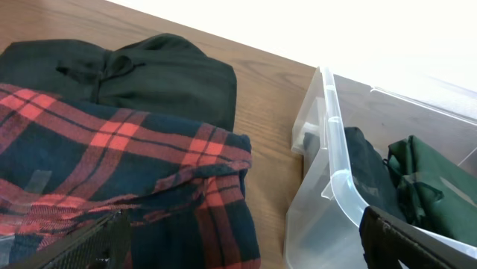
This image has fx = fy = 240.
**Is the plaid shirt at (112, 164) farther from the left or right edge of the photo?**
right

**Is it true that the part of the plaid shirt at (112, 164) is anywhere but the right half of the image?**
yes

